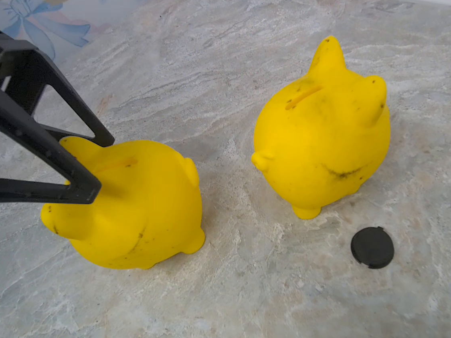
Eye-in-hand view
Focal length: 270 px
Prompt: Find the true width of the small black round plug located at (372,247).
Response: 3.7 centimetres

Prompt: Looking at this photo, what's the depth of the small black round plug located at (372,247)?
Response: 23.8 centimetres

